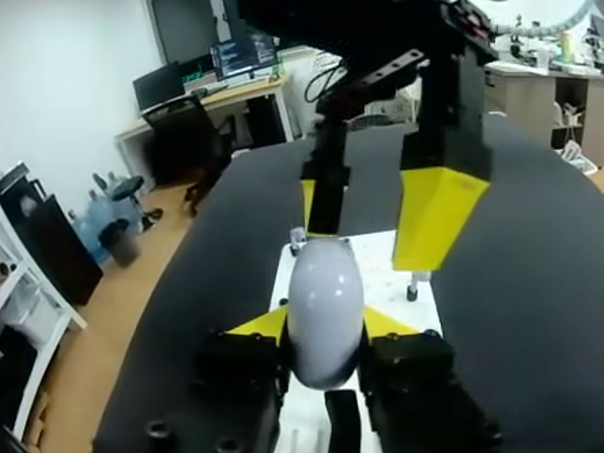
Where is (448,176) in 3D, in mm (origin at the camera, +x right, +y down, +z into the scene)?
(44, -15, 77)

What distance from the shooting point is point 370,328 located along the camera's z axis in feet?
0.288

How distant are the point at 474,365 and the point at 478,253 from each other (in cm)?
13.2

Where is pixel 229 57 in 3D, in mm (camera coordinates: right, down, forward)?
(-657, -1430, 2103)

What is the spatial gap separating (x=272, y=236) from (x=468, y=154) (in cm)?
32.8

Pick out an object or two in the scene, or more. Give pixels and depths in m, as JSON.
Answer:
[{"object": "case", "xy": [325, 306], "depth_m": 0.075}]

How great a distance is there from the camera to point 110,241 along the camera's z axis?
1.666m

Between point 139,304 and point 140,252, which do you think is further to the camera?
point 140,252

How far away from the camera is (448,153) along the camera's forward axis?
0.075 meters

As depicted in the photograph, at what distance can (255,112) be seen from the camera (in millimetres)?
2174

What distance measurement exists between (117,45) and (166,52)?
670mm

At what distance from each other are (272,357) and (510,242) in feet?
1.010

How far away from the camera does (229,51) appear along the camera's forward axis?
2.067 m

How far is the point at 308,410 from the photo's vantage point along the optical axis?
18.8 cm

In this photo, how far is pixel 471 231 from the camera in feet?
0.969

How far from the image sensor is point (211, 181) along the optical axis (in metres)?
2.293

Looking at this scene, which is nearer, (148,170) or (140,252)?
(140,252)

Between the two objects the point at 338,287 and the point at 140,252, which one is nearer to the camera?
the point at 338,287
